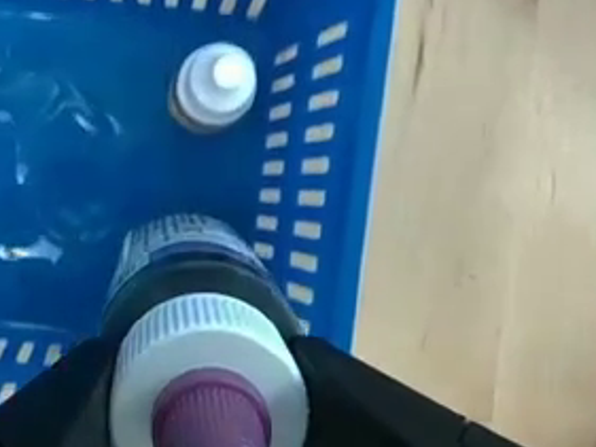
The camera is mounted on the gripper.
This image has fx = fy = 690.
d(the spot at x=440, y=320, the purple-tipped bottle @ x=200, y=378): 13.1 centimetres
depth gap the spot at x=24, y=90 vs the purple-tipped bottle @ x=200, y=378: 8.9 centimetres
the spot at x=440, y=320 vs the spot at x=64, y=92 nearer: the spot at x=64, y=92
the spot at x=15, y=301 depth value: 17.7 centimetres
